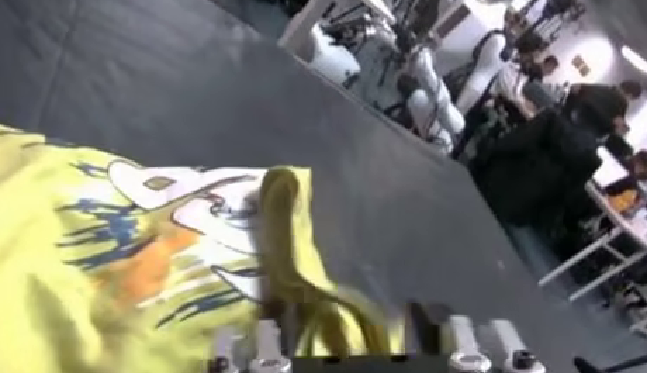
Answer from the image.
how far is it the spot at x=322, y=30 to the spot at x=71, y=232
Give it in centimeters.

282.0 centimeters

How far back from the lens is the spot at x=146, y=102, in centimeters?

35.5 centimeters

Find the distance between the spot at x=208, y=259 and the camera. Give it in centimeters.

28.0 centimeters

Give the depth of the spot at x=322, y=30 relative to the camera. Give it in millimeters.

2880 millimeters

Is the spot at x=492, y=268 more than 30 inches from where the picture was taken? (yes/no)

No

